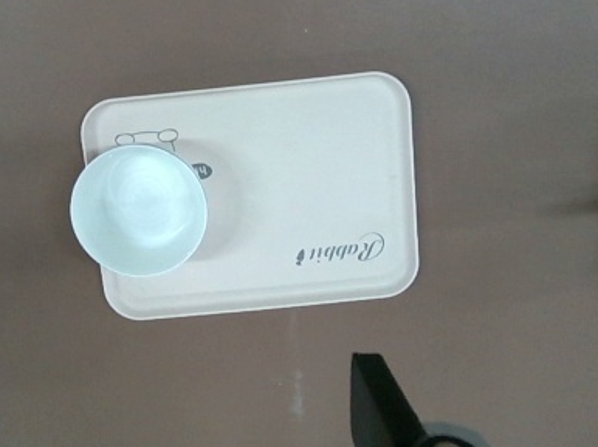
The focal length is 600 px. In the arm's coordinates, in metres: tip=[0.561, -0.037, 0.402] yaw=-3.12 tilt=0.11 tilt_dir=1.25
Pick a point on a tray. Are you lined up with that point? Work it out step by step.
Tray: at (304, 163)
Spot straight below the gripper: (218, 124)
Error right in the image: about 0.080 m
Error up in the image: about -0.039 m
Image right, in the arm's axes = (cos(yaw), sin(yaw)) = (cos(-3.12), sin(-3.12)) = (-1.000, -0.022)
Image up, in the arm's axes = (-sin(yaw), cos(yaw)) = (0.022, -1.000)
Move = error right * image right + error up * image up = 0.080 * (-1.000, -0.022) + (-0.039) * (0.022, -1.000) = (-0.081, 0.037) m
Goal = tip + move = (0.561, -0.037) + (-0.081, 0.037) = (0.480, 0.000) m
Length of the move = sqrt((-0.081)^2 + 0.037^2) = 0.089 m
Lined up (within 0.02 m)? 0.089 >= 0.02, so no
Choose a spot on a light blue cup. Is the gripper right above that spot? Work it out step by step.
Light blue cup: at (138, 198)
Spot straight below the gripper: (218, 124)
Error right in the image: about -0.075 m
Error up in the image: about -0.066 m
Image right, in the arm's axes = (cos(yaw), sin(yaw)) = (cos(-3.12), sin(-3.12)) = (-1.000, -0.022)
Image up, in the arm's axes = (-sin(yaw), cos(yaw)) = (0.022, -1.000)
Move = error right * image right + error up * image up = -0.075 * (-1.000, -0.022) + (-0.066) * (0.022, -1.000) = (0.074, 0.068) m
Goal = tip + move = (0.561, -0.037) + (0.074, 0.068) = (0.635, 0.031) m
Length of the move = sqrt(0.074^2 + 0.068^2) = 0.100 m
Lined up (within 0.02 m)? 0.100 >= 0.02, so no
